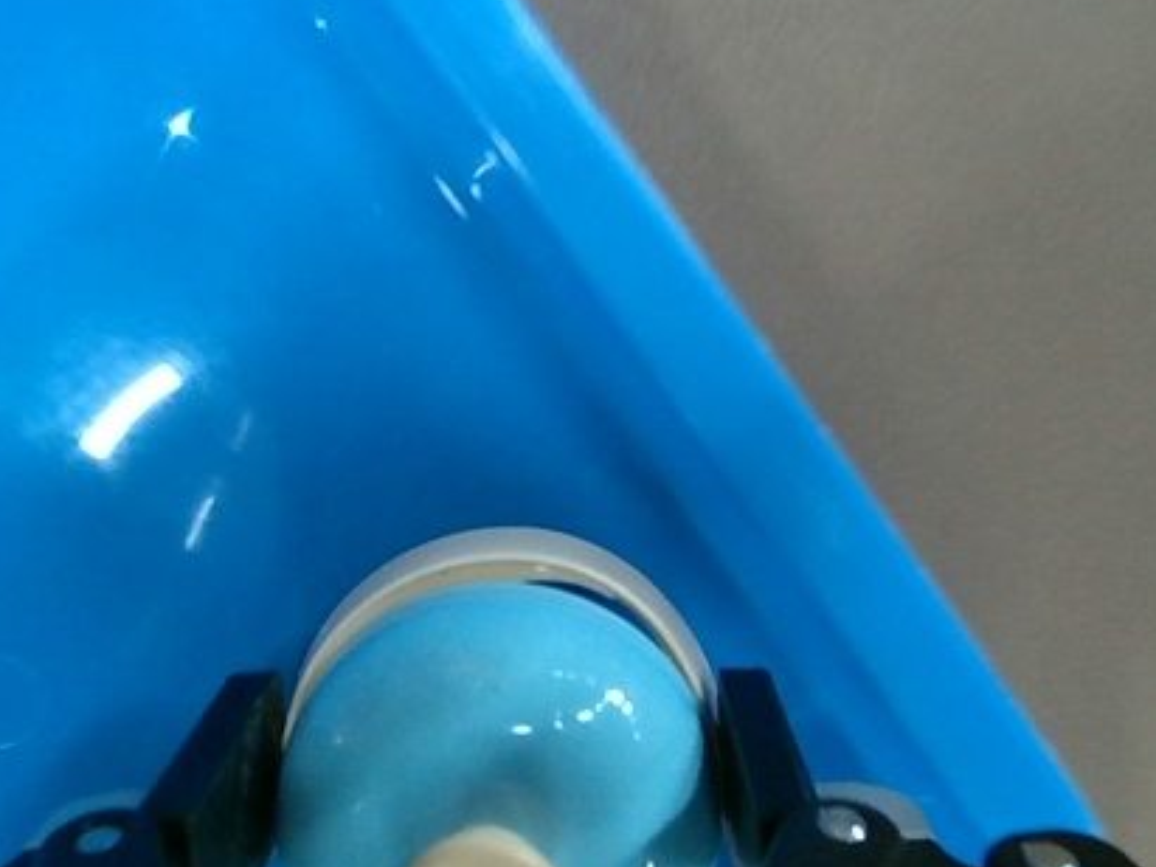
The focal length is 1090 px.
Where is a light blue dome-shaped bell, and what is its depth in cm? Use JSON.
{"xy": [499, 781], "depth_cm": 12.4}
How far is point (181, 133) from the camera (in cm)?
17.1
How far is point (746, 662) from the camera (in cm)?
17.3
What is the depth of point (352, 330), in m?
0.17
